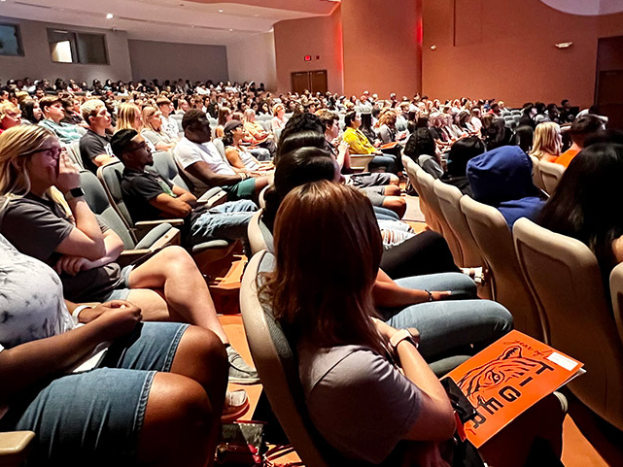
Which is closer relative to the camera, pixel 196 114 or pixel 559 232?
pixel 559 232

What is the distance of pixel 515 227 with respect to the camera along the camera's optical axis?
1539mm

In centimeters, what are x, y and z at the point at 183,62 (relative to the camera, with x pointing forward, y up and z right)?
(1892, 708, -526)

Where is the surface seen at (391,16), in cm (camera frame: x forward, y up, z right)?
(1514, 724, 266)

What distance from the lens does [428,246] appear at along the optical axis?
82.4 inches

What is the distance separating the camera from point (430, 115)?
809cm

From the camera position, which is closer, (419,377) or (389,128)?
(419,377)

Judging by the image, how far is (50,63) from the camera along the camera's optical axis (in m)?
14.8

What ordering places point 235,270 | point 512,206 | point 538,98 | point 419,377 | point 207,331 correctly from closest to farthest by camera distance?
point 419,377 < point 207,331 < point 512,206 < point 235,270 < point 538,98

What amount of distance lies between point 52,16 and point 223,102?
7.99m

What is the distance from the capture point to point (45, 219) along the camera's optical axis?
1637 millimetres

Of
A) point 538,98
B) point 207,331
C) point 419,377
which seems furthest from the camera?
point 538,98

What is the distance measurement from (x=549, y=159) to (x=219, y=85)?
16136 millimetres

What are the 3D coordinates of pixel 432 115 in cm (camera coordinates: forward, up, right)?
(788, 204, 207)

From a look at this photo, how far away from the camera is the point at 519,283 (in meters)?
1.88

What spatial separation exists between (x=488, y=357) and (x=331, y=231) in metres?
0.65

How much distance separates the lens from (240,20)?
1599cm

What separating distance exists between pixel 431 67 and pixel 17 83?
39.6ft

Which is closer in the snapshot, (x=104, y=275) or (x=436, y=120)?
(x=104, y=275)

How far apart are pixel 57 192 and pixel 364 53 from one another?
15.0m

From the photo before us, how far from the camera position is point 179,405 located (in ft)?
3.59

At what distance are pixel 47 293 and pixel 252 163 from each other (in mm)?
3540

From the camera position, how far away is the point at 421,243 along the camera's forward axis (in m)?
2.10
